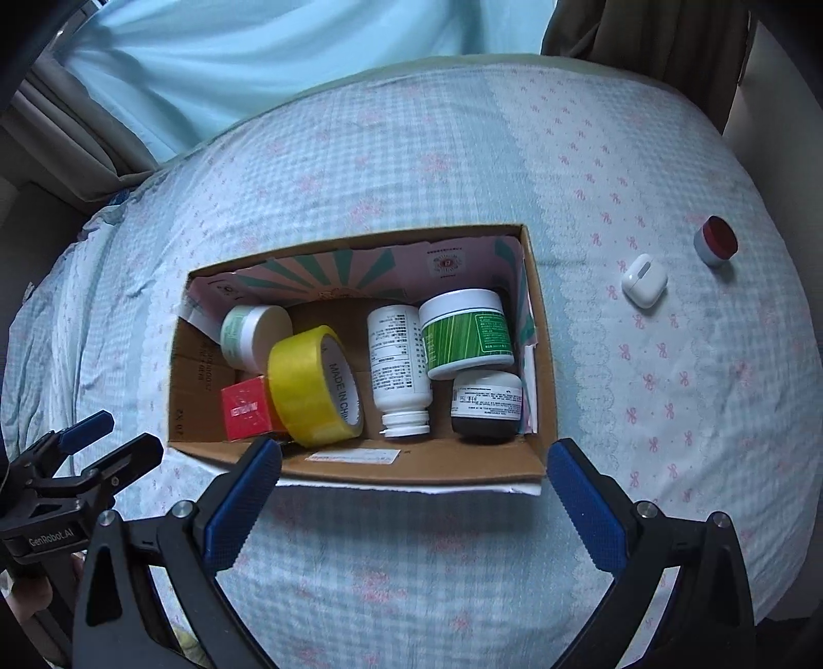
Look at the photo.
Of the pale green jar at x=252, y=330 and the green-labelled jar at x=466, y=335, the camera is farther from the pale green jar.
Out of the yellow tape roll and the white bottle, closest to the camera is the yellow tape roll.
As the crow flies, the red Marubi carton at x=247, y=409 to the blue checked bedsheet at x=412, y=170 is 32.2 centimetres.
